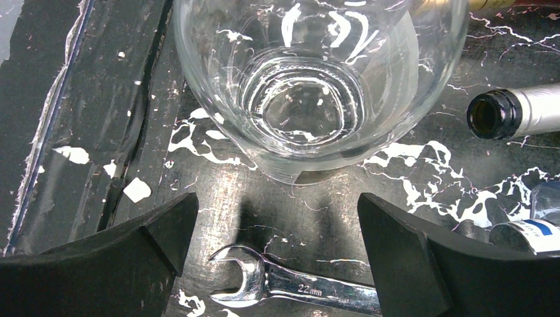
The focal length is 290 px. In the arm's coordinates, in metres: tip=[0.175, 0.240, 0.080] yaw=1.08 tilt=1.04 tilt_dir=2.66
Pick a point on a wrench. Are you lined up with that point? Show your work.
Wrench: at (271, 281)
Spot straight below the gripper: (278, 201)
Error right in the picture ≈ -0.005 m
Error up in the picture ≈ -0.056 m
Picture right, in the arm's axes = (cos(yaw), sin(yaw)) = (cos(1.08), sin(1.08)) = (0.471, 0.882)
Picture up, in the arm's axes = (-sin(yaw), cos(yaw)) = (-0.882, 0.471)
Move = error right · picture right + error up · picture up = -0.005 · (0.471, 0.882) + (-0.056) · (-0.882, 0.471) = (0.047, -0.031) m
Target = tip + move = (0.175, 0.240) + (0.047, -0.031) = (0.222, 0.209) m
Length of the move = √(0.047² + (-0.031)²) = 0.056 m
Lined up (within 0.02 m)? 0.056 ≥ 0.02, so no
